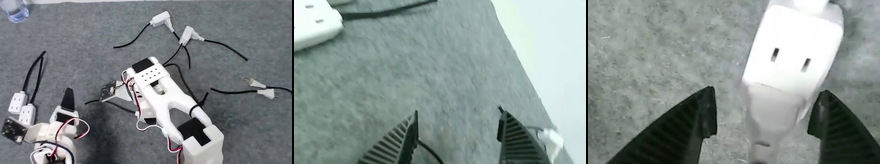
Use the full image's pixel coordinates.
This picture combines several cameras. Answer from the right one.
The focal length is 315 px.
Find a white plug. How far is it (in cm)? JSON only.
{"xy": [768, 121], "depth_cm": 11.5}
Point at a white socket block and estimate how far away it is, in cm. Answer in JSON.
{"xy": [796, 47], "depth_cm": 11.1}
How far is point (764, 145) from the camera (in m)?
0.116
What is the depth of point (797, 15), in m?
0.107
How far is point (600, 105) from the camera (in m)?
0.191
